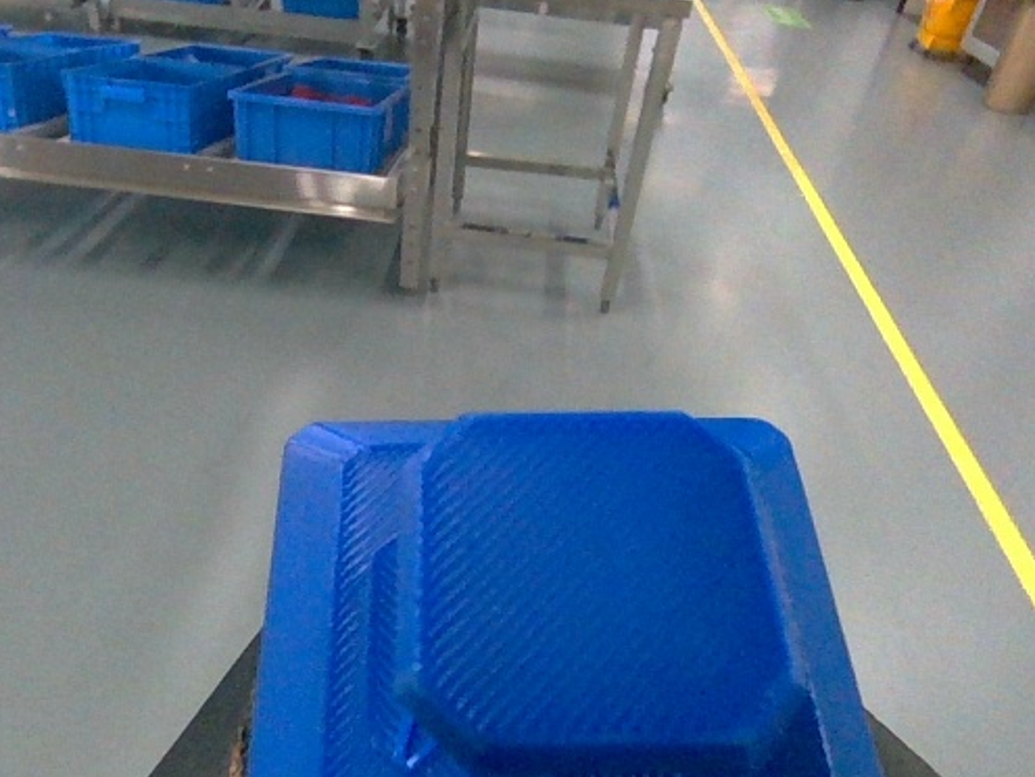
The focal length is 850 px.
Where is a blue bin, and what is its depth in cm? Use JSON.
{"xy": [343, 130], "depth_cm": 190.6}
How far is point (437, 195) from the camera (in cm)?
211.7
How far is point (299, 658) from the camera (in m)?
0.066
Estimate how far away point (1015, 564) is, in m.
1.603
